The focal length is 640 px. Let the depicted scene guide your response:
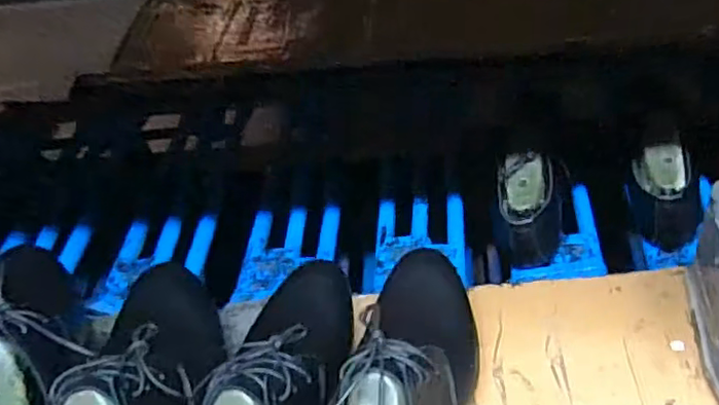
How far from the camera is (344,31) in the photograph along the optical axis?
3.285 ft

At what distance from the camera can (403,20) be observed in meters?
1.616

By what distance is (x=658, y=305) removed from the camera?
515 mm

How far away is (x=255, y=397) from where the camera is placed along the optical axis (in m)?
0.421

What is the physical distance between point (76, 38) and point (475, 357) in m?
0.778

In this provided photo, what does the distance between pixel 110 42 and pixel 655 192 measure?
30.97 inches

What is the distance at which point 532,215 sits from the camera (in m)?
0.579

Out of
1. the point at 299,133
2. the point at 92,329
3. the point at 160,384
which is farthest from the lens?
the point at 299,133

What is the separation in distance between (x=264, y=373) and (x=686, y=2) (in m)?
1.137

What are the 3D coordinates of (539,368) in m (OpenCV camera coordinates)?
(0.149, 0.137, 0.498)

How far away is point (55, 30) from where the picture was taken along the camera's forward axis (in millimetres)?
1038

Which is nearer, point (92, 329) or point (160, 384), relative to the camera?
point (160, 384)

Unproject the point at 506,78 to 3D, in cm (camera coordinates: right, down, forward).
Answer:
(19.8, -16.2, 84.3)

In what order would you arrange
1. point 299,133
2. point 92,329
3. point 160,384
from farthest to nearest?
1. point 299,133
2. point 92,329
3. point 160,384

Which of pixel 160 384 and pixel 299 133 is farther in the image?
pixel 299 133

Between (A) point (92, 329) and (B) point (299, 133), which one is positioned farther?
(B) point (299, 133)

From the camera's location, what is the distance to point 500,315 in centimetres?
54.7

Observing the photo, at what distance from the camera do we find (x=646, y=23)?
4.230 ft

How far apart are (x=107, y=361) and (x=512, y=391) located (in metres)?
0.297

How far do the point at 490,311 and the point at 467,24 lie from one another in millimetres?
1240

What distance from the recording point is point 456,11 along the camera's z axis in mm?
1628

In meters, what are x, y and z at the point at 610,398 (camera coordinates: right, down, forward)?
(0.198, 0.155, 0.465)

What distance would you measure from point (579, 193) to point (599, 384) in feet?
0.859
